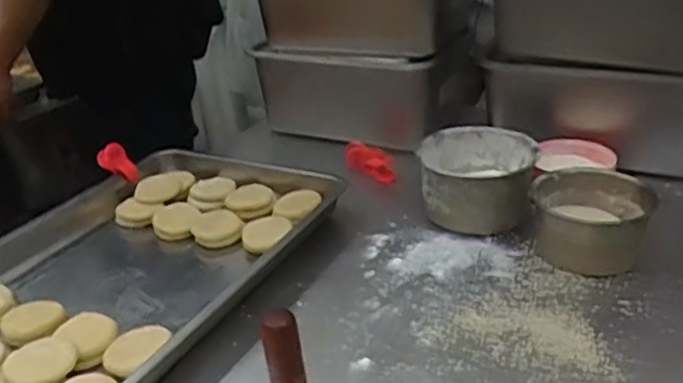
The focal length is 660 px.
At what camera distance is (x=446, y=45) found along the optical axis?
109.5 centimetres

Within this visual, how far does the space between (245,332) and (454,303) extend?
0.741 ft

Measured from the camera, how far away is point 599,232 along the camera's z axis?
0.73m

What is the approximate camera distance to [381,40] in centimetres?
114.1

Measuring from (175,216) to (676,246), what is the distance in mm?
613

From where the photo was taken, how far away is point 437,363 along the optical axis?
624mm

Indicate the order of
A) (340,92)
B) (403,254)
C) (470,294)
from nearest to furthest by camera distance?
(470,294), (403,254), (340,92)

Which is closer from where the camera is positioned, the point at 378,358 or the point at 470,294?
the point at 378,358

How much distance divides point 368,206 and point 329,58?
268 millimetres

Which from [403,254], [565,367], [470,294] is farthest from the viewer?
[403,254]

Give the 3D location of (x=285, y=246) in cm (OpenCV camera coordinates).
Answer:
(-7.0, 6.9, 82.5)

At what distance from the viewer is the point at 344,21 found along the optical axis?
3.849ft

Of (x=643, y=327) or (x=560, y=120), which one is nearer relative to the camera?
(x=643, y=327)

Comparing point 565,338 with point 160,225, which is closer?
point 565,338

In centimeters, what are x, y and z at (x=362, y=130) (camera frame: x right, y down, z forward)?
(3.4, -9.8, 105.8)

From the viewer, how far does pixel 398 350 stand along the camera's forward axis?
2.107ft

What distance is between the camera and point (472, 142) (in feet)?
2.97

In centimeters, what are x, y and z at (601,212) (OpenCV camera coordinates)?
(31.9, 2.6, 80.6)

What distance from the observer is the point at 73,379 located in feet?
1.97

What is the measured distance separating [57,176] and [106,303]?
114.9 centimetres

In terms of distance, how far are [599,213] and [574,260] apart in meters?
0.08

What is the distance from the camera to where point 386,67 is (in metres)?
1.00

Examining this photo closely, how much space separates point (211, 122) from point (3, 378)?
67.45 inches
